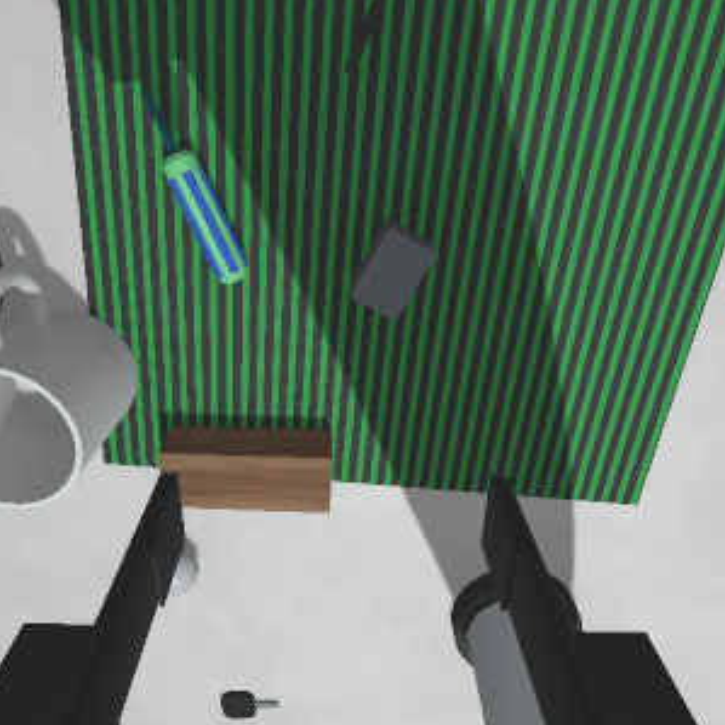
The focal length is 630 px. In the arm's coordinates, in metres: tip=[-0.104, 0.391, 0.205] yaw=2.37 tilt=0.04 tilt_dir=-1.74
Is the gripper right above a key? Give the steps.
Key: at (243, 704)
Spot straight below the gripper: (342, 288)
Gap right in the image ≈ -0.077 m
Gap up in the image ≈ -0.347 m
Image right, in the arm's axes = (cos(yaw), sin(yaw)) = (cos(2.37), sin(2.37)) = (-0.717, 0.697)
Image up, in the arm's axes = (-sin(yaw), cos(yaw)) = (-0.697, -0.717)
Move = gap right × image right + gap up × image up = -0.077 × (-0.717, 0.697) + (-0.347) × (-0.697, -0.717) = (0.297, 0.195) m
Goal = tip + move = (-0.104, 0.391) + (0.297, 0.195) = (0.193, 0.586) m
Length of the move = √(0.297² + 0.195²) = 0.355 m
Lined up (within 0.02 m)? 0.355 ≥ 0.02, so no
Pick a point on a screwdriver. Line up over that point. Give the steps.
Screwdriver: at (200, 207)
Spot straight below the gripper: (342, 288)
Gap right in the image ≈ -0.075 m
Gap up in the image ≈ 0.048 m
Image right, in the arm's axes = (cos(yaw), sin(yaw)) = (cos(2.37), sin(2.37)) = (-0.717, 0.697)
Image up, in the arm's axes = (-sin(yaw), cos(yaw)) = (-0.697, -0.717)
Move = gap right × image right + gap up × image up = -0.075 × (-0.717, 0.697) + 0.048 × (-0.697, -0.717) = (0.020, -0.087) m
Goal = tip + move = (-0.104, 0.391) + (0.020, -0.087) = (-0.084, 0.304) m
Length of the move = √(0.020² + (-0.087)²) = 0.089 m
Lined up before moving (within 0.02 m)? 0.089 ≥ 0.02, so no
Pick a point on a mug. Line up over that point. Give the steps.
Mug: at (10, 418)
Spot straight below the gripper: (342, 288)
Gap right in the image ≈ -0.200 m
Gap up in the image ≈ -0.074 m
Image right, in the arm's axes = (cos(yaw), sin(yaw)) = (cos(2.37), sin(2.37)) = (-0.717, 0.697)
Image up, in the arm's axes = (-sin(yaw), cos(yaw)) = (-0.697, -0.717)
Move = gap right × image right + gap up × image up = -0.200 × (-0.717, 0.697) + (-0.074) × (-0.697, -0.717) = (0.195, -0.086) m
Goal = tip + move = (-0.104, 0.391) + (0.195, -0.086) = (0.091, 0.305) m
Length of the move = √(0.195² + (-0.086)²) = 0.213 m
Lined up before moving (within 0.02 m)? 0.213 ≥ 0.02, so no
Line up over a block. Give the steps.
Block: at (391, 270)
Spot straight below the gripper: (342, 288)
Gap right in the image ≈ 0.025 m
Gap up in the image ≈ 0.019 m
Image right, in the arm's axes = (cos(yaw), sin(yaw)) = (cos(2.37), sin(2.37)) = (-0.717, 0.697)
Image up, in the arm's axes = (-sin(yaw), cos(yaw)) = (-0.697, -0.717)
Move = gap right × image right + gap up × image up = 0.025 × (-0.717, 0.697) + 0.019 × (-0.697, -0.717) = (-0.031, 0.004) m
Goal = tip + move = (-0.104, 0.391) + (-0.031, 0.004) = (-0.135, 0.395) m
Length of the move = √((-0.031)² + 0.004²) = 0.031 m
Lined up before moving (within 0.02 m)? 0.031 ≥ 0.02, so no
